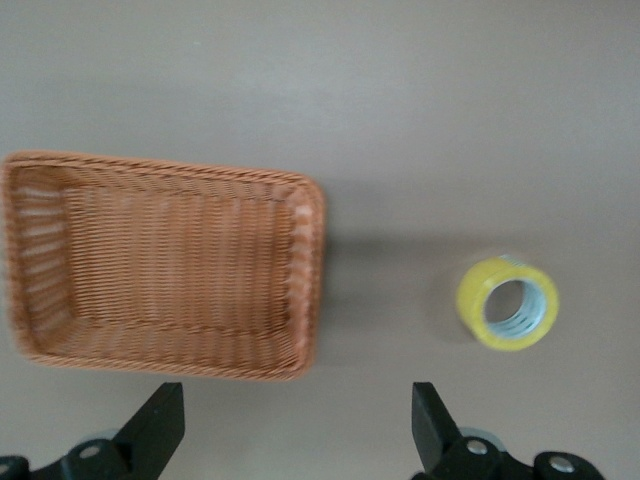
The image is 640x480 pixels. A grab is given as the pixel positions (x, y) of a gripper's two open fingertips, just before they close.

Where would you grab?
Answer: [[514, 286], [534, 260]]

